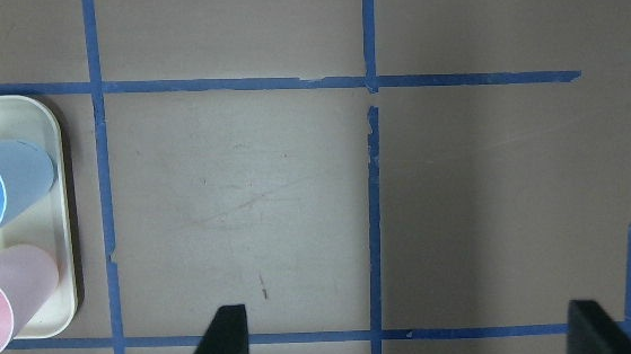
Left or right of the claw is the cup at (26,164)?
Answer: Left
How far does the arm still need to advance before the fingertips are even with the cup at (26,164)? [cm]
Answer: Around 27.1 cm
